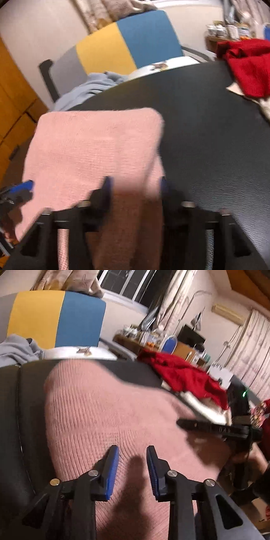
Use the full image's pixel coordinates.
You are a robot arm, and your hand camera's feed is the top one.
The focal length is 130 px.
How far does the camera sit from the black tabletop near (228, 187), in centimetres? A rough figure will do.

Approximately 10 centimetres.

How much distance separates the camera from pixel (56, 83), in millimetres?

Roughly 997 millimetres.

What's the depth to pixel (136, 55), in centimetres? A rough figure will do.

Its depth is about 81 centimetres.

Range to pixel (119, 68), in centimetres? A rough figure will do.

The depth is 88 centimetres.

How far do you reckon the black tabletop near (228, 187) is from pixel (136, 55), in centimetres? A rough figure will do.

96 centimetres or so.

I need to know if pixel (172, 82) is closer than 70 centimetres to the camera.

Yes

